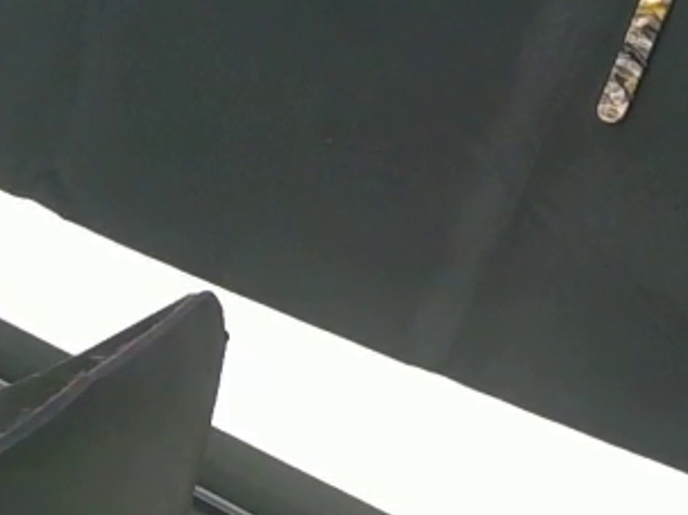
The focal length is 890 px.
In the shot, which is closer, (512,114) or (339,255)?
(512,114)

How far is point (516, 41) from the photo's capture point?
0.358 m

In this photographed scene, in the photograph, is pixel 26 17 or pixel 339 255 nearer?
pixel 339 255

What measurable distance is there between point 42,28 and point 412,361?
0.269 metres

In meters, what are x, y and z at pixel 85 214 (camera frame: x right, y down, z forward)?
(-0.127, -0.022, 0.466)

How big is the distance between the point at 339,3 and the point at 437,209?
0.348 feet

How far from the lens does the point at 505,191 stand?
0.359 m

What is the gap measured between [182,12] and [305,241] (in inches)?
5.20

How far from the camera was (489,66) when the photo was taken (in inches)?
14.31

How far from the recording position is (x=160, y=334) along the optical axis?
12.9 cm

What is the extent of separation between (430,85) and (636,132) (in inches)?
3.63

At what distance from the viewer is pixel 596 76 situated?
342mm

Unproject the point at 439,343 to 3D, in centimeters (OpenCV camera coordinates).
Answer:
(4.1, 3.6, 37.3)

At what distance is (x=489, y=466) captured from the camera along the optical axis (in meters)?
0.365

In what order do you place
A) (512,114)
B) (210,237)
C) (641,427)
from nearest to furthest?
(641,427) < (512,114) < (210,237)

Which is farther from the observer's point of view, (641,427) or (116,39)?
(116,39)

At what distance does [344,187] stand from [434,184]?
4.3 centimetres

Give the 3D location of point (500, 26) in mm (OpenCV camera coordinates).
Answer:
(65, -97, 362)

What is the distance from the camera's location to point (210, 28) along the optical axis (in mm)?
432

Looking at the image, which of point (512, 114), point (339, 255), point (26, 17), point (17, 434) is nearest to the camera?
point (17, 434)

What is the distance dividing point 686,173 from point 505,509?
0.507 ft

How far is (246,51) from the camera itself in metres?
0.422

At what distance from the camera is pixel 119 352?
12.0cm
